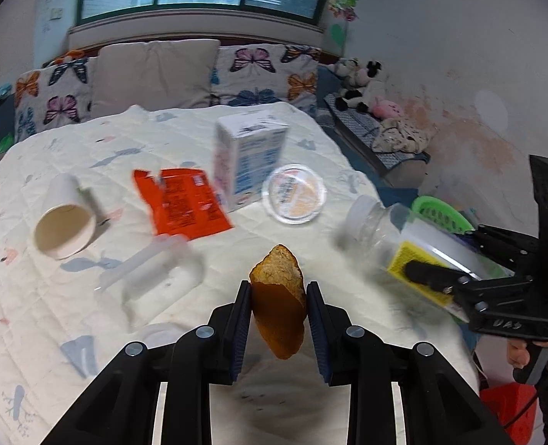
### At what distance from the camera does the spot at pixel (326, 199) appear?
32.0 centimetres.

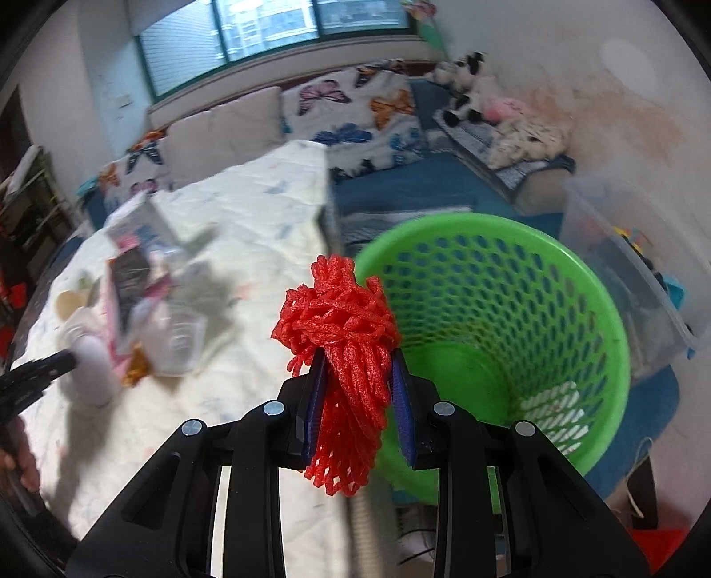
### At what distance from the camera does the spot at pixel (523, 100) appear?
72.9 centimetres.

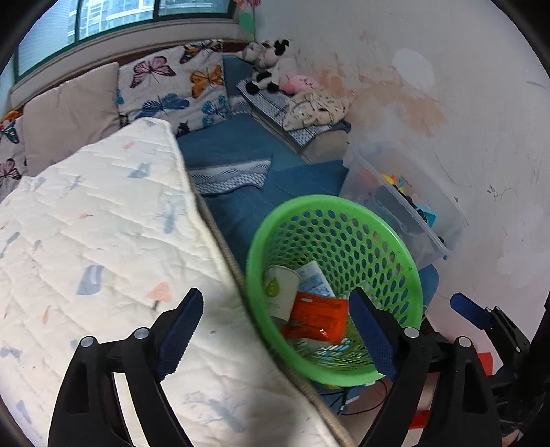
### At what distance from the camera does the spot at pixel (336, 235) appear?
36.8 centimetres.

